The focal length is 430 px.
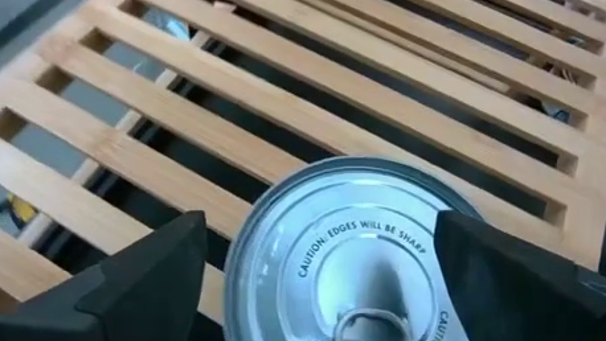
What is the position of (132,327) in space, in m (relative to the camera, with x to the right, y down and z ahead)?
(-0.026, 0.024, 0.066)

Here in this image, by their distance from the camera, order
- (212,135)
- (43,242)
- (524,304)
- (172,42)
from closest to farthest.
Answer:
(524,304) → (212,135) → (172,42) → (43,242)

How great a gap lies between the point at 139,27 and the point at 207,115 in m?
0.061

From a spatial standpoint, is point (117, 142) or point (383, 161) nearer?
point (383, 161)

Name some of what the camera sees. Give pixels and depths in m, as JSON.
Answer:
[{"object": "can", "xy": [353, 262], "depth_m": 0.124}]

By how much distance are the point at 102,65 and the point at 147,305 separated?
14.5cm

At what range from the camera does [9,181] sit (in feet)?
0.502

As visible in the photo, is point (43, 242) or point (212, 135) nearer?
point (212, 135)

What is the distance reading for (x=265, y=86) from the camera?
18.7 cm

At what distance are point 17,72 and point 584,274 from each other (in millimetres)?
204

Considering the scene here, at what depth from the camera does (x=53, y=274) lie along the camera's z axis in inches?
5.56

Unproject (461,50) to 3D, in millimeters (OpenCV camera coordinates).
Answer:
(77, -59, 211)

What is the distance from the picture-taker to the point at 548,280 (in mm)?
70

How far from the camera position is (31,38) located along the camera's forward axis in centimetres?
135.9

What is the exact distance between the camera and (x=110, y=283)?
6.7 cm

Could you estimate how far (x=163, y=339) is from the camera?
0.078 metres

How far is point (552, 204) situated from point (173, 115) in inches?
6.31

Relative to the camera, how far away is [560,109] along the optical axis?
208 mm
